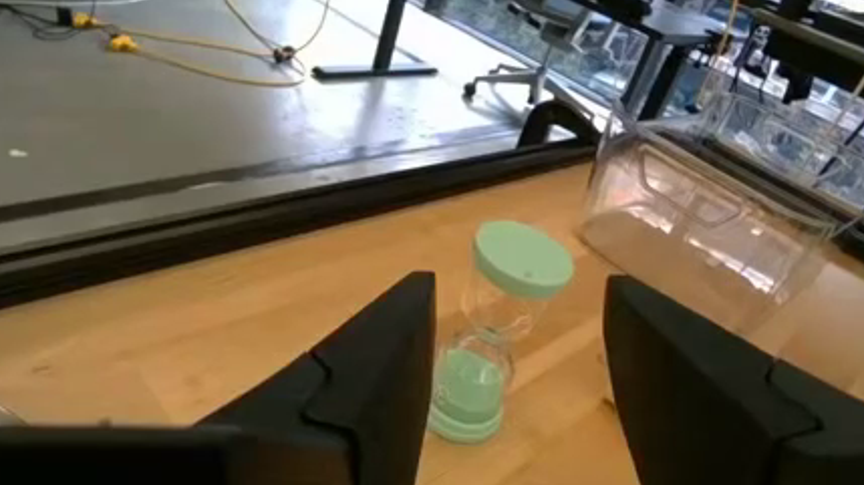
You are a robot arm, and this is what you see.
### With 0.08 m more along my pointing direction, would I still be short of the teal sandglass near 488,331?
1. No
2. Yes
2.

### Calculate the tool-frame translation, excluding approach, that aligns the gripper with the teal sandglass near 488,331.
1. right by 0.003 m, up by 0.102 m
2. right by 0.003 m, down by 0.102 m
2.

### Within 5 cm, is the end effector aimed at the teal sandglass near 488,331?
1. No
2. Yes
1.

